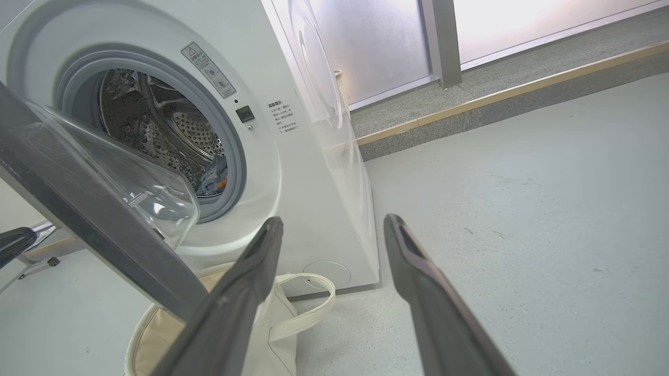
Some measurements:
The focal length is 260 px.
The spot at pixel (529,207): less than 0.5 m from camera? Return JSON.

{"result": false}

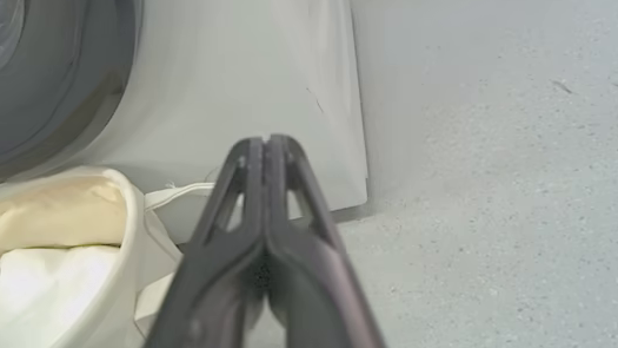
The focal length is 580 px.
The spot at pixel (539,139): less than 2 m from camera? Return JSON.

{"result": true}

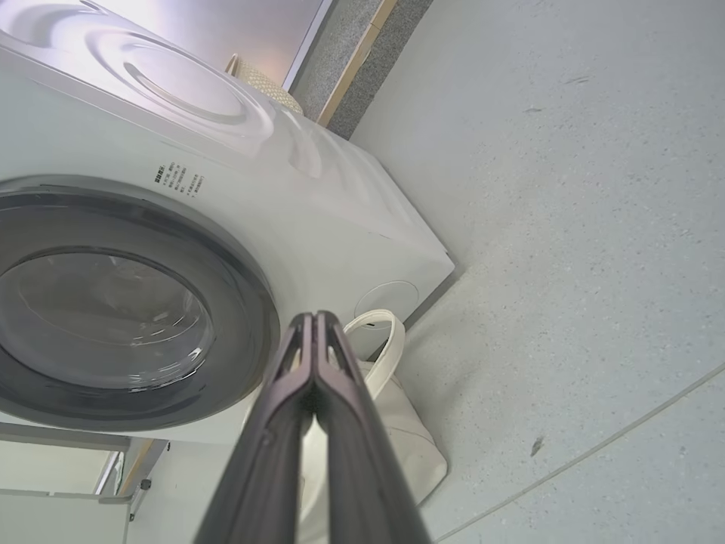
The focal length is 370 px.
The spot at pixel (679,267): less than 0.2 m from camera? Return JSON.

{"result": false}

